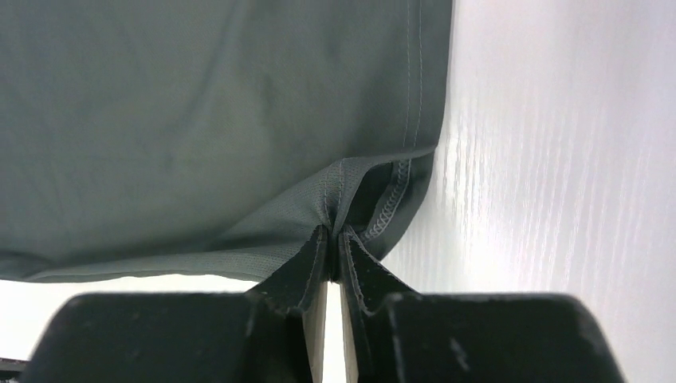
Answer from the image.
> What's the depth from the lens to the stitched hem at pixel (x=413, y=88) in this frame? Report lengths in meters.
Around 0.17m.
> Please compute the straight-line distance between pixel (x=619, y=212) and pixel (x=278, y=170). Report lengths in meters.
Around 0.18m.
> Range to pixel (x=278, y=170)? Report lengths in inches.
Around 8in.
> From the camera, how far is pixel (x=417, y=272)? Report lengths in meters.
Around 0.20m.
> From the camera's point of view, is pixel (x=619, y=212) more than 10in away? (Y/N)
N.
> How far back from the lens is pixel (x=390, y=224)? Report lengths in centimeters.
Around 18cm.
